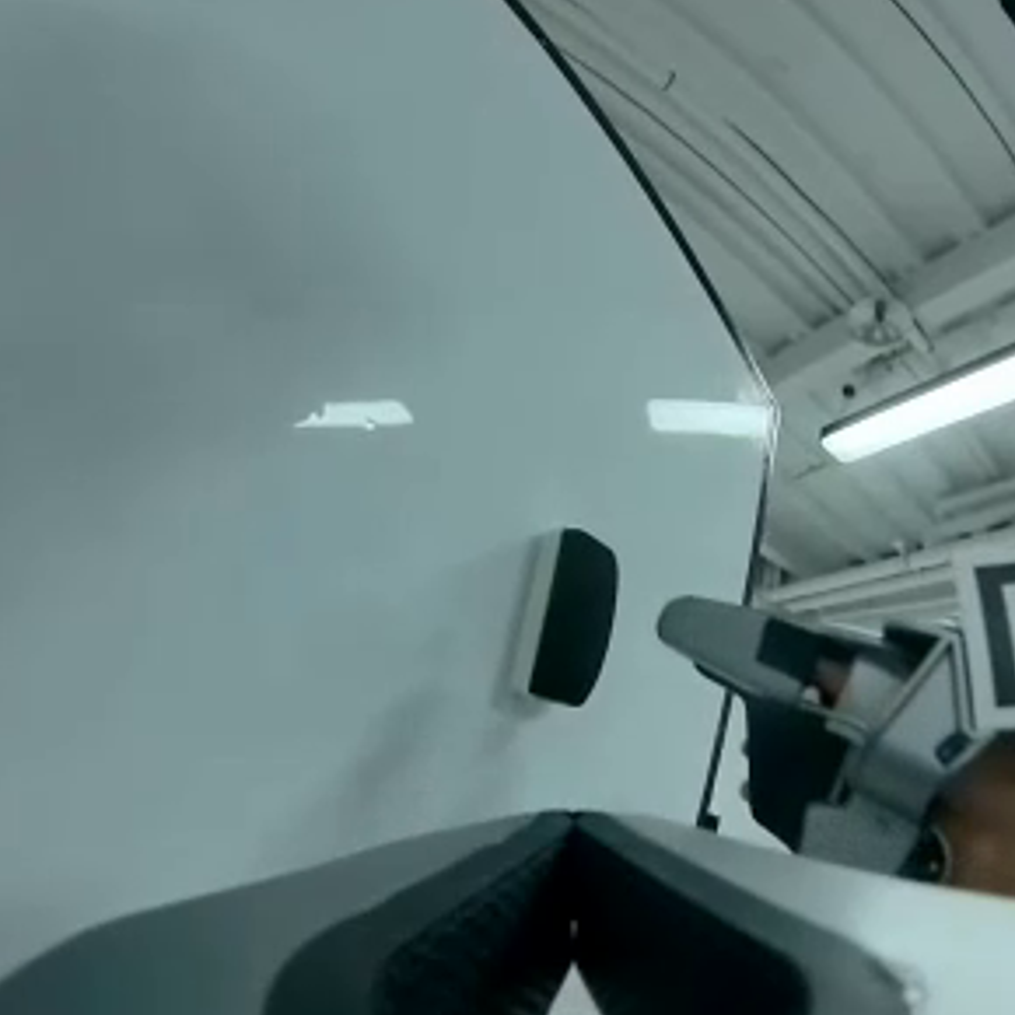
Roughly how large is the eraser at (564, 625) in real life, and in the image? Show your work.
True span ≈ 11.0 cm
Endpoints: (548, 700), (585, 533)
Span in the image = sqrt((585 - 548)^2 + (700 - 533)^2) = 171 px
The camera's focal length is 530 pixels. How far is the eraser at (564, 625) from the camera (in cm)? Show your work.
Depth = focal length * true span / span in the image = 530 * 11.0 / 171 = 34.1 cm
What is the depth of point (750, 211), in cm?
149.5
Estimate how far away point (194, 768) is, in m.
0.182
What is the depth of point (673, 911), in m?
0.074
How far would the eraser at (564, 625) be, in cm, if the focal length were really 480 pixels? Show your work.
Depth = focal length * true span / span in the image = 480 * 11.0 / 171 = 30.9 cm
